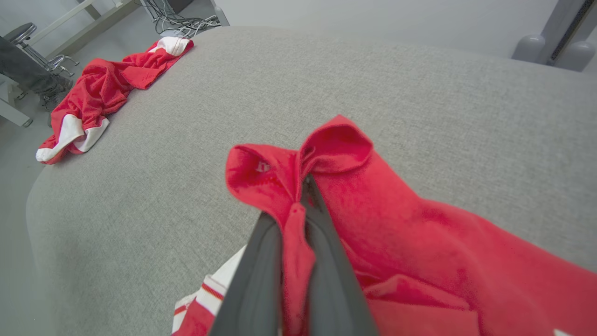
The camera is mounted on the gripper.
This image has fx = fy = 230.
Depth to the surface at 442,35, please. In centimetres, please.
46.4 cm
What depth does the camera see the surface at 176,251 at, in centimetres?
18.8 cm
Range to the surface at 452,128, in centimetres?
18.0 cm
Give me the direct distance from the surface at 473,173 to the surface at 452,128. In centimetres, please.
4.4 cm
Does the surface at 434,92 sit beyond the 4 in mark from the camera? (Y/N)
Y
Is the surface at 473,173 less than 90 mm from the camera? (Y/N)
N
